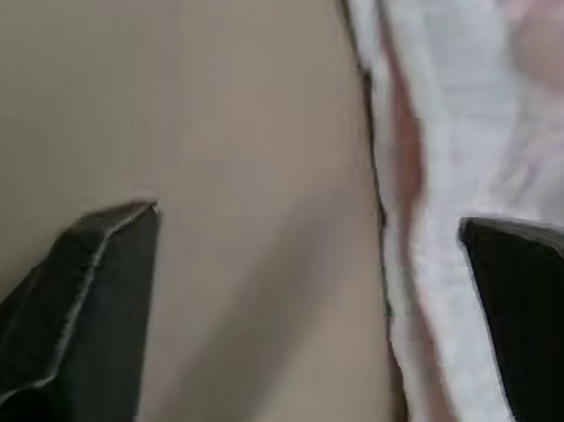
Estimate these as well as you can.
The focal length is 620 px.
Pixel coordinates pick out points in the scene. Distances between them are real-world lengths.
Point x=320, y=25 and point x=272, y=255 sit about 51 millimeters from each other.
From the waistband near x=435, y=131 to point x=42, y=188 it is 100 millimeters.
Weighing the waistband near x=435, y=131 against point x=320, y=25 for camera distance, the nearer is point x=320, y=25.
